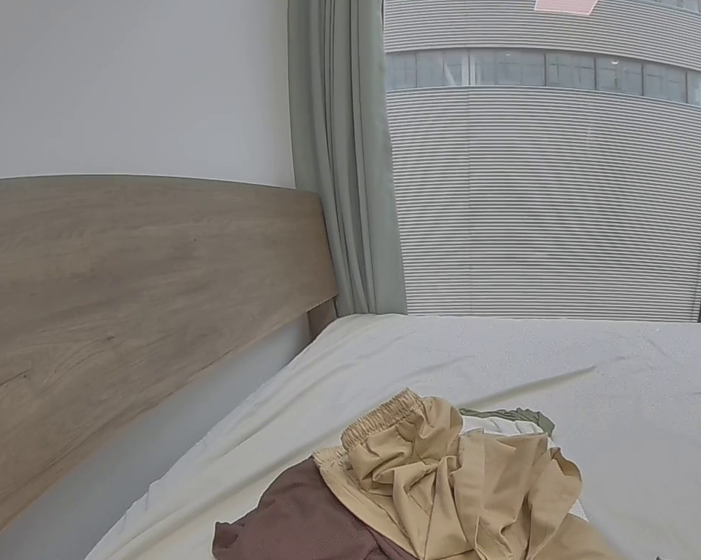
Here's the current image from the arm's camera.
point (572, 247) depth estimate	4.4 ft
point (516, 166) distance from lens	4.6 ft
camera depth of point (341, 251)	4.8 ft
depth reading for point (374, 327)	4.2 ft
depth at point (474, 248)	4.8 ft
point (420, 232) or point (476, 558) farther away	point (420, 232)
